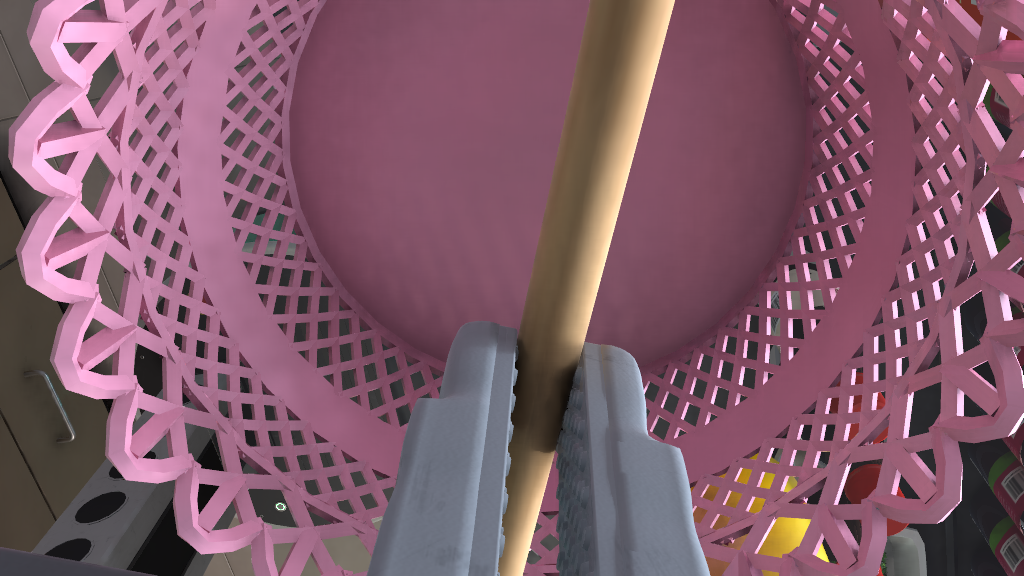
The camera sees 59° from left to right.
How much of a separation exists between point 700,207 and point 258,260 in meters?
0.125

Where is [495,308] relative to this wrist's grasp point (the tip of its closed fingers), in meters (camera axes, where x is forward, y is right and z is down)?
(0.113, -0.010, -0.011)

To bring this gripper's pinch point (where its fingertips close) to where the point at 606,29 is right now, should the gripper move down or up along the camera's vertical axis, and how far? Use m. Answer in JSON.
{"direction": "up", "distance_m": 0.054}

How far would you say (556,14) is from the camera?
0.241m

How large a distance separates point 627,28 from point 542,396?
62mm

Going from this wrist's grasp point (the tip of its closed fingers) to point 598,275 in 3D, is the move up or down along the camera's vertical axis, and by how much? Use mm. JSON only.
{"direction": "up", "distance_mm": 19}

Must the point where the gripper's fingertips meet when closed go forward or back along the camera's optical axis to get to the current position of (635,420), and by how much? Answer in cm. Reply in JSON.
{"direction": "back", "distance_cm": 2.6}

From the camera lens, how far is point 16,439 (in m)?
1.536

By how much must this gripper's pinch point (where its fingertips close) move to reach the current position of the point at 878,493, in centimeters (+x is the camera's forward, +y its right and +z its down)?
(4.0, 7.7, 2.9)

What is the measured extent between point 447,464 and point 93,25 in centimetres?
11.2

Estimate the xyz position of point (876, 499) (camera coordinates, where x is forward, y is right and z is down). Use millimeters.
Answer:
(203, 82, 47)

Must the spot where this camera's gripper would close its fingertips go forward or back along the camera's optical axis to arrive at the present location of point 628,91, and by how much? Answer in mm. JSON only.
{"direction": "back", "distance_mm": 30}

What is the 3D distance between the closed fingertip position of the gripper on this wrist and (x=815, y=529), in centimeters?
9.1

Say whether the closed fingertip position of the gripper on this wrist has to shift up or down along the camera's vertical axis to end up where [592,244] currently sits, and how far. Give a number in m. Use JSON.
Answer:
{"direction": "up", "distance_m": 0.024}

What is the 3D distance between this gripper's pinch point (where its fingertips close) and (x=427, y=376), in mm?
119

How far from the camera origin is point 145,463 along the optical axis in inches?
7.92

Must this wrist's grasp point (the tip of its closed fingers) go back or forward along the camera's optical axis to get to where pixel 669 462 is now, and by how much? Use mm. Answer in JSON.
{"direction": "back", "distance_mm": 36}

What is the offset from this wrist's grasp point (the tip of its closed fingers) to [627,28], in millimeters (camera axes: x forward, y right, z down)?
(-34, 12, -54)

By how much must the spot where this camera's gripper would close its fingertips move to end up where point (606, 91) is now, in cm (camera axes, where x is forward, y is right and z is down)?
(-3.0, 0.9, -4.6)

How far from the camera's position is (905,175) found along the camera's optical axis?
209 mm
